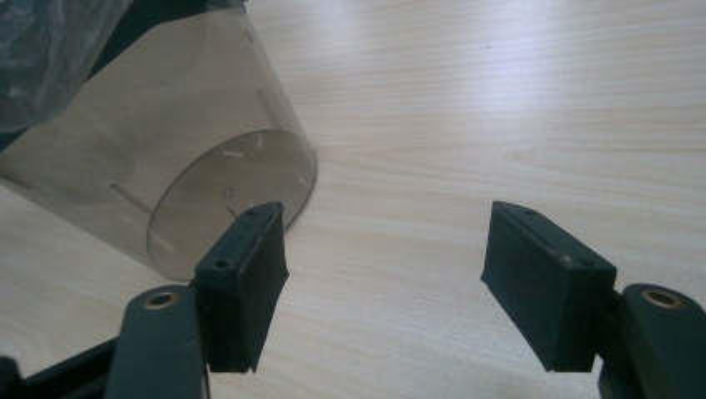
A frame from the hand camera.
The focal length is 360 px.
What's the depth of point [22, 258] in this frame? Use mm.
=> Around 316 mm.
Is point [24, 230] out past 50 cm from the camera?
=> Nope.
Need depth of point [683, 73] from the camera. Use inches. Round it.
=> Around 8 in.
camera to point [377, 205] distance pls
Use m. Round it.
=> Around 0.22 m.
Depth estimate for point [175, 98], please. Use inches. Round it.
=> Around 7 in.
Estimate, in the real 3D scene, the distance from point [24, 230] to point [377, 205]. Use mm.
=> Around 356 mm.
